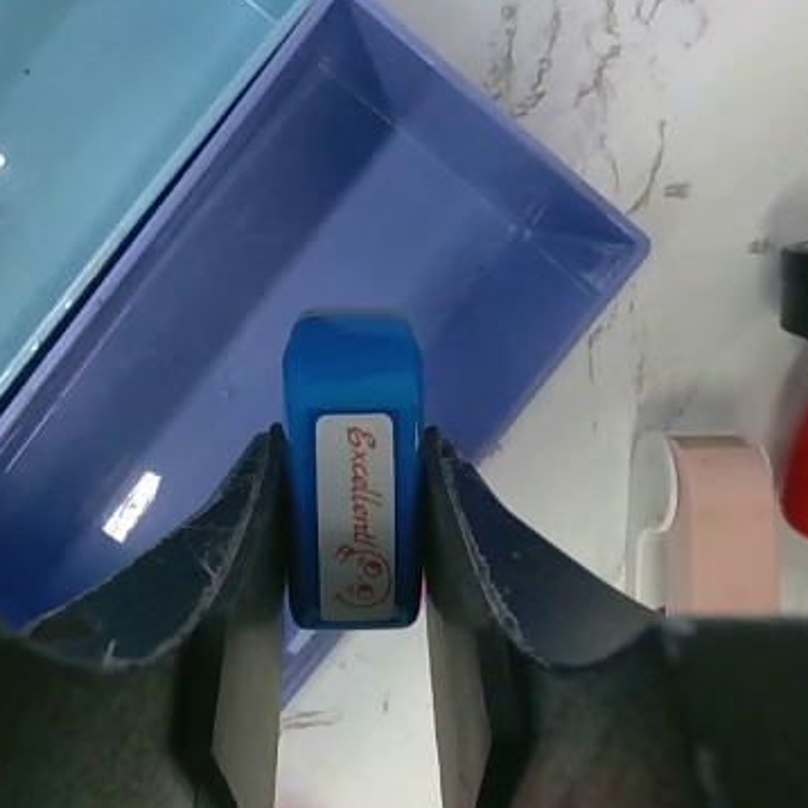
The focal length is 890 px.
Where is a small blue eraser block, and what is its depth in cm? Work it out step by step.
Location: (350, 364)
Opposite edges: (352, 312), (352, 628)
Size in the image = 628 - 312 = 316 px
Real size ≈ 4.4 cm
Distance from the camera = focal length · real size / size in the image = 890 · 4.4 / 316 = 12.4 cm
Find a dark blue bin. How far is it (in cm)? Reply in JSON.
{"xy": [364, 179], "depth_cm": 22.1}
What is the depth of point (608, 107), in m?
0.227
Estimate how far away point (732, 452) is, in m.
0.217
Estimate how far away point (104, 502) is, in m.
0.227
